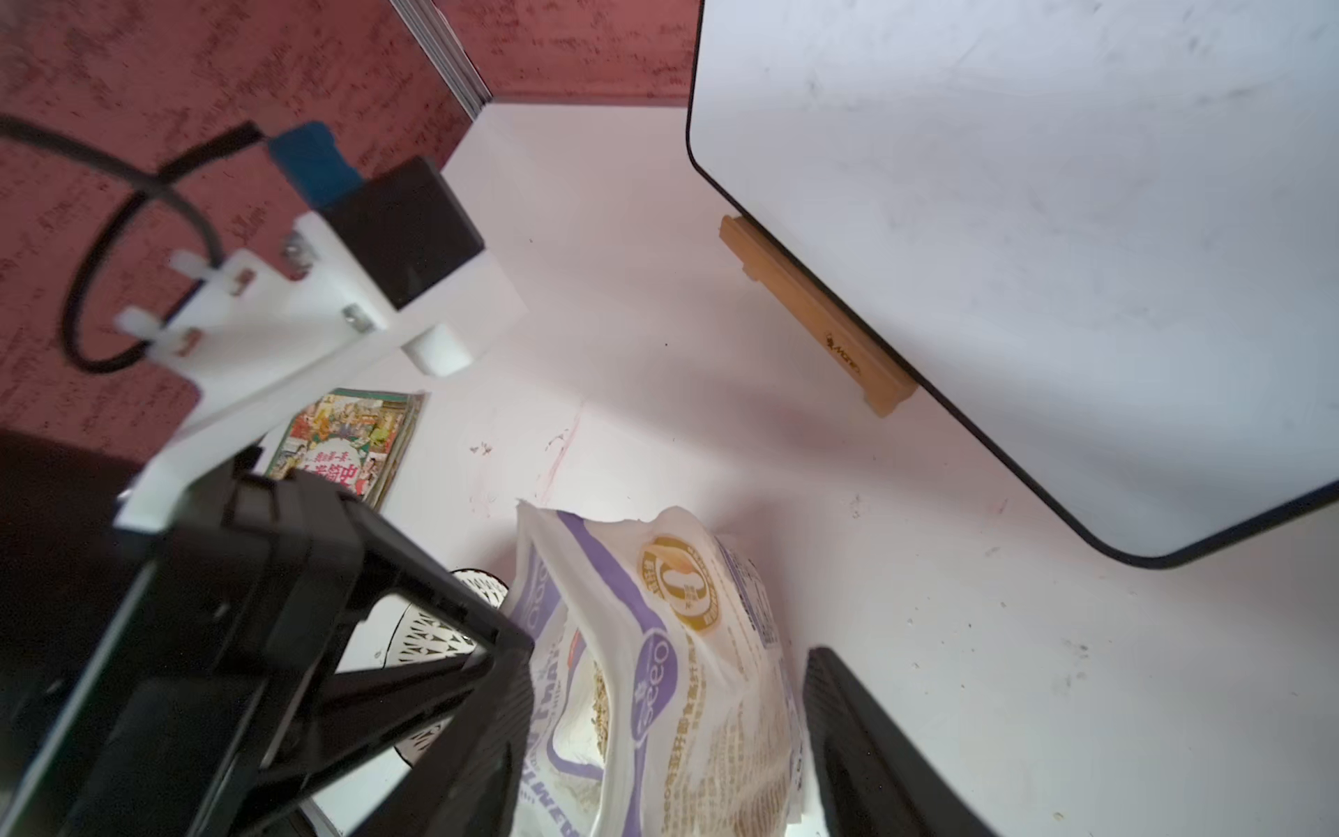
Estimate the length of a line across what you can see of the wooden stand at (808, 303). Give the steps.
Real size ≈ 19.6 cm
Edge pixels: (726, 215), (901, 403)
Size in pixels = sqrt((901 - 726)^2 + (403 - 215)^2) = 257 px
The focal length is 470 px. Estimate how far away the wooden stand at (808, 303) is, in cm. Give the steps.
Distance = focal length * real size / size in pixels = 470 * 19.6 / 257 = 35.8 cm
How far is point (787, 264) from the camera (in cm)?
35.1
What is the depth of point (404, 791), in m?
0.06
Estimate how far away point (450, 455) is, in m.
0.46
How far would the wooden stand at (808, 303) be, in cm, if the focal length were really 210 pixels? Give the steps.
Distance = focal length * real size / size in pixels = 210 * 19.6 / 257 = 16.0 cm
